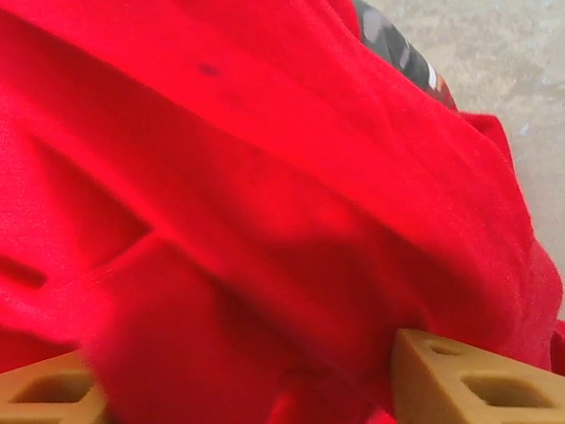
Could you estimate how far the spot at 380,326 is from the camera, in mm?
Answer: 86
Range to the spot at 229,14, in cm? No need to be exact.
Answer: 6
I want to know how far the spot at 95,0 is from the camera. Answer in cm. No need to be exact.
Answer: 6
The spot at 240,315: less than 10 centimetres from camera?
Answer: Yes.
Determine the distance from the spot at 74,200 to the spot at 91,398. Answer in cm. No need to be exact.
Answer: 3
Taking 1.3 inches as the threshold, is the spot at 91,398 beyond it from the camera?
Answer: Yes.
